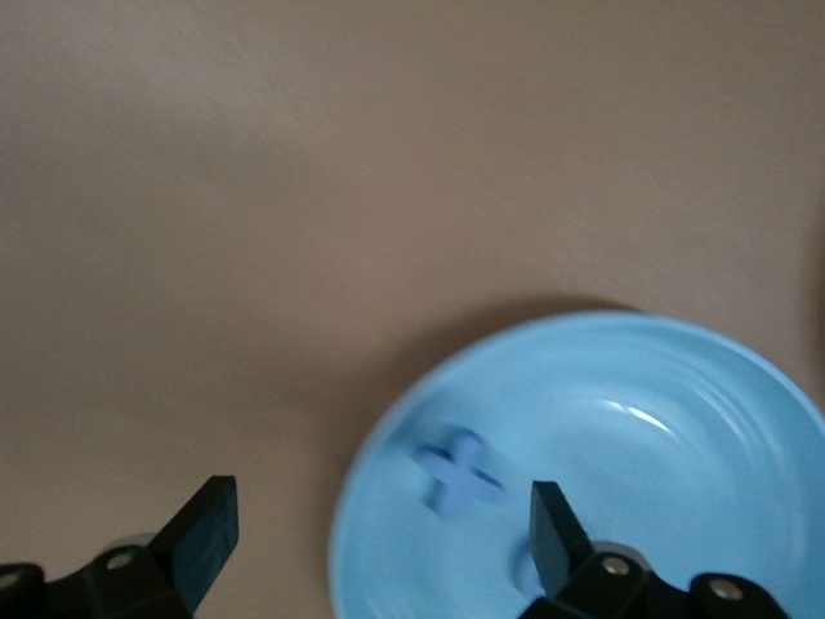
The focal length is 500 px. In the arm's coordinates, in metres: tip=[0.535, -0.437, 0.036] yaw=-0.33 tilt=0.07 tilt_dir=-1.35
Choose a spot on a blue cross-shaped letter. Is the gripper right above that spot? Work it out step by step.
Blue cross-shaped letter: pixel (458, 471)
Spot straight below the gripper: (387, 457)
Gap right in the image ~ 0.028 m
Gap up in the image ~ -0.007 m
Image right, in the arm's axes = (cos(yaw), sin(yaw)) = (cos(-0.33), sin(-0.33)) = (0.946, -0.324)
Image up, in the arm's axes = (-sin(yaw), cos(yaw)) = (0.324, 0.946)
Move = gap right * image right + gap up * image up = 0.028 * (0.946, -0.324) + (-0.007) * (0.324, 0.946) = (0.024, -0.016) m
Goal = tip + move = (0.535, -0.437) + (0.024, -0.016) = (0.559, -0.453) m
Distance to move = sqrt(0.024**2 + (-0.016)**2) = 0.029 m
Lined up (within 0.02 m)? 0.029 >= 0.02, so no
